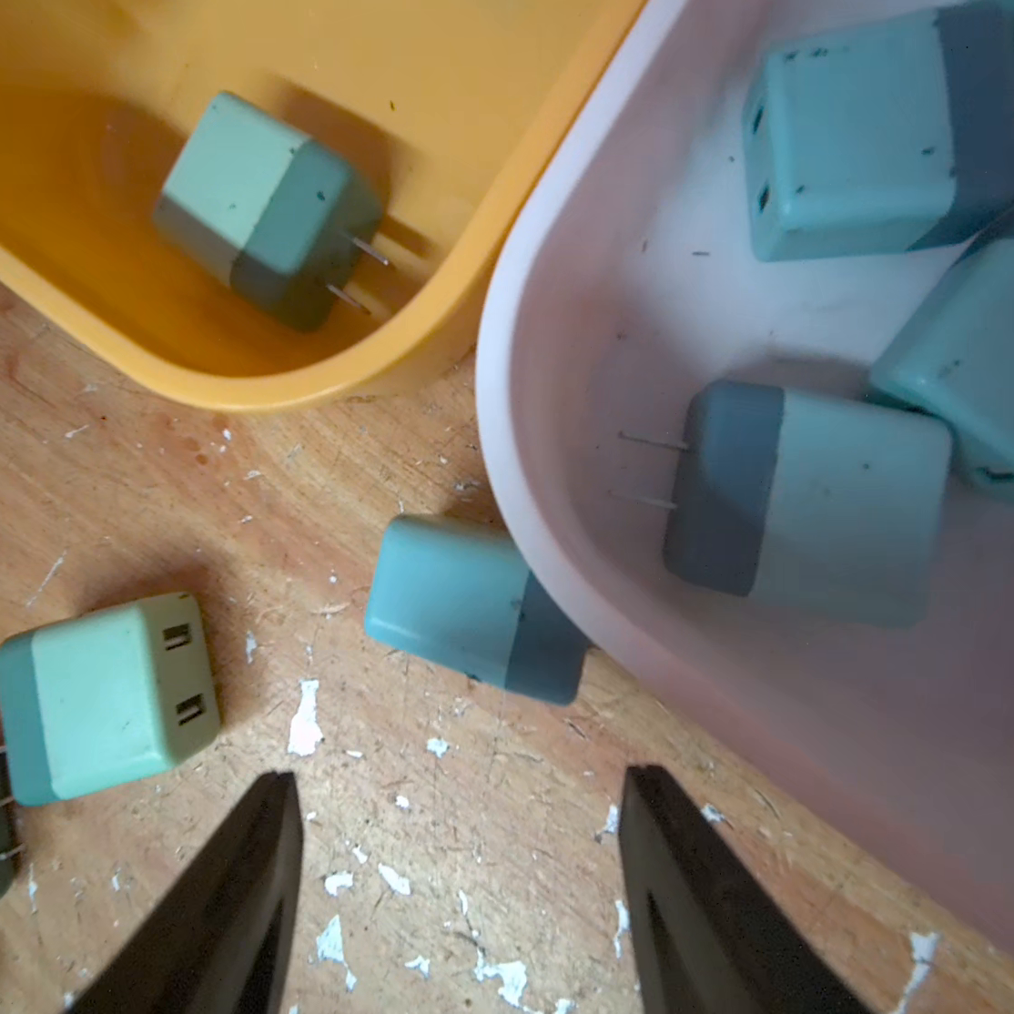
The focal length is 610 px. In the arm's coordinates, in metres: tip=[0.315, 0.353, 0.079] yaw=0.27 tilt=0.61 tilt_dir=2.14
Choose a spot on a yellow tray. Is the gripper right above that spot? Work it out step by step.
Yellow tray: at (38, 48)
Going straight down, the gripper lands at: (514, 696)
Error right in the image: about -0.127 m
Error up in the image: about 0.162 m
Image right, in the arm's axes = (cos(yaw), sin(yaw)) = (cos(0.27), sin(0.27)) = (0.964, 0.267)
Image up, in the arm's axes = (-sin(yaw), cos(yaw)) = (-0.267, 0.964)
Move = error right * image right + error up * image up = -0.127 * (0.964, 0.267) + 0.162 * (-0.267, 0.964) = (-0.166, 0.122) m
Goal = tip + move = (0.315, 0.353) + (-0.166, 0.122) = (0.149, 0.475) m
Distance to move = sqrt((-0.166)^2 + 0.122^2) = 0.206 m
Lined up (within 0.02 m)? 0.206 >= 0.02, so no
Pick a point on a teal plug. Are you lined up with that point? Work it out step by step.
Teal plug: at (106, 678)
Going straight down, the gripper lands at: (514, 696)
Error right in the image: about -0.098 m
Error up in the image: about 0.004 m
Image right, in the arm's axes = (cos(yaw), sin(yaw)) = (cos(0.27), sin(0.27)) = (0.964, 0.267)
Image up, in the arm's axes = (-sin(yaw), cos(yaw)) = (-0.267, 0.964)
Move = error right * image right + error up * image up = -0.098 * (0.964, 0.267) + 0.004 * (-0.267, 0.964) = (-0.096, -0.022) m
Goal = tip + move = (0.315, 0.353) + (-0.096, -0.022) = (0.219, 0.331) m
Distance to move = sqrt((-0.096)^2 + (-0.022)^2) = 0.098 m
Lined up (within 0.02 m)? 0.098 >= 0.02, so no
